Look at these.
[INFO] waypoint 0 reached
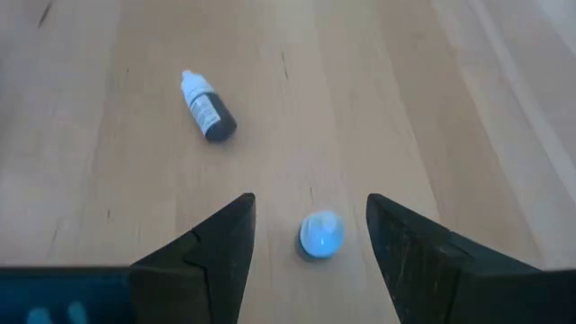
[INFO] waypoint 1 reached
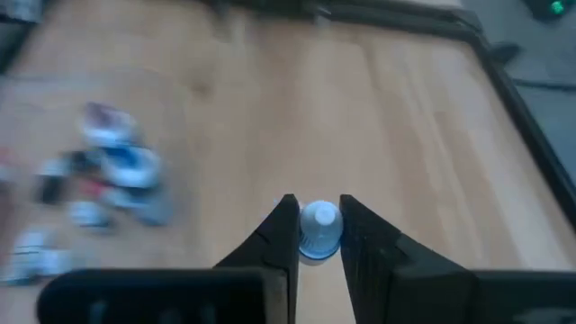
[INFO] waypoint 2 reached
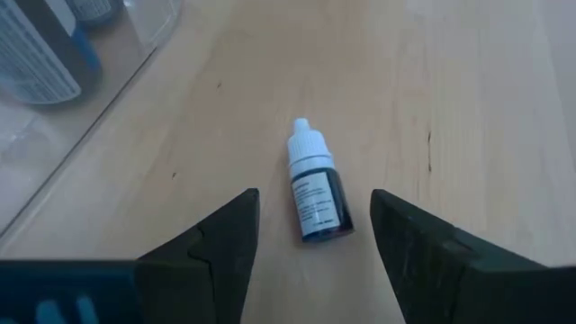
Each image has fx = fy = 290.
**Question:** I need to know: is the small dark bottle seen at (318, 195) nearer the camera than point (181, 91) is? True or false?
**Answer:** True

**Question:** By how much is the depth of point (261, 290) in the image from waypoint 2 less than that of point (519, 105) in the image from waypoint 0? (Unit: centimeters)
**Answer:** 9.1 cm

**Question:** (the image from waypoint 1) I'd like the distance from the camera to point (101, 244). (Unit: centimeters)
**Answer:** 26.2 cm

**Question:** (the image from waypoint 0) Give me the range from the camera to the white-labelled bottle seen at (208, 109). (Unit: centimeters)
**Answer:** 15.8 cm

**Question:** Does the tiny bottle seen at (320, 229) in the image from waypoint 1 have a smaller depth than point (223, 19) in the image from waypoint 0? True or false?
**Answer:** True

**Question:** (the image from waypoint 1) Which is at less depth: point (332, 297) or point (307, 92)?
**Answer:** Point (332, 297)

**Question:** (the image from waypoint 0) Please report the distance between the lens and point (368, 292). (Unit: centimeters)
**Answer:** 13.9 cm

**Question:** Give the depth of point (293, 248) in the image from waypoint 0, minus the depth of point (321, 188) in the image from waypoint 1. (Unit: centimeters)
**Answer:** -19.0 cm

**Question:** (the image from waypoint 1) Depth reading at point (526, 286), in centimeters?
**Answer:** 3.5 cm

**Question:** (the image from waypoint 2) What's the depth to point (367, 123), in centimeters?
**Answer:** 13.7 cm

